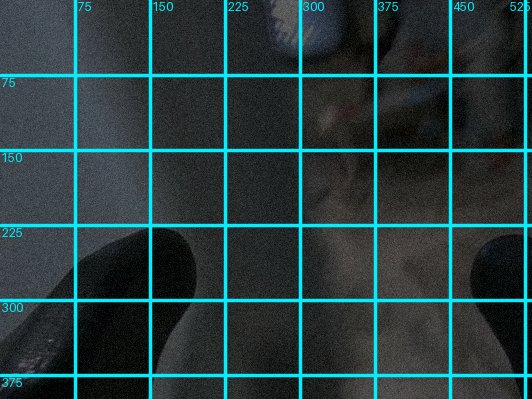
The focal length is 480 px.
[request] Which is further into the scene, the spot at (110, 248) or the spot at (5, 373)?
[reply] the spot at (110, 248)
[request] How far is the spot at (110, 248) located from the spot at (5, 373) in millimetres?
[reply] 30 mm
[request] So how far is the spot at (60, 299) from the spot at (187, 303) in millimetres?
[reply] 41 mm
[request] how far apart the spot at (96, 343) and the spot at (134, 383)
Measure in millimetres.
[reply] 19 mm
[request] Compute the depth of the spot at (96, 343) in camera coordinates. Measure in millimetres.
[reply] 63 mm
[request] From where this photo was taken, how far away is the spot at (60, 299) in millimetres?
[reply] 67 mm
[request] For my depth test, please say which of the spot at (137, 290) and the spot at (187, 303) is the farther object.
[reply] the spot at (187, 303)
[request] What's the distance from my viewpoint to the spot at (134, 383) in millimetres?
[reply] 78 mm
